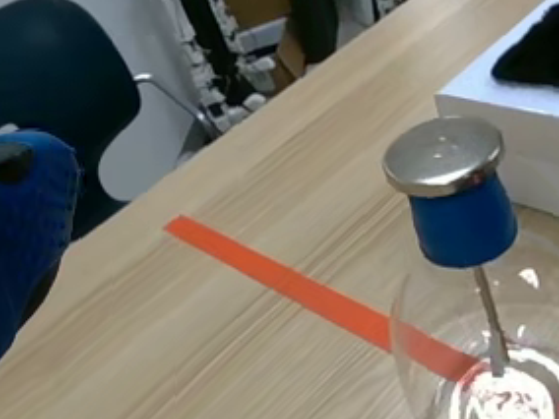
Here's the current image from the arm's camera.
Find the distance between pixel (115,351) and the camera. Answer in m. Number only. 0.510
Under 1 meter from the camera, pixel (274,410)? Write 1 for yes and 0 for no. 1
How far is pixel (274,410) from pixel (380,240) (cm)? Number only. 14.0
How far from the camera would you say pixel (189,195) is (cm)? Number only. 63.7
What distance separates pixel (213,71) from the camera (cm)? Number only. 210.4
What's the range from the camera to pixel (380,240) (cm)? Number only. 50.9
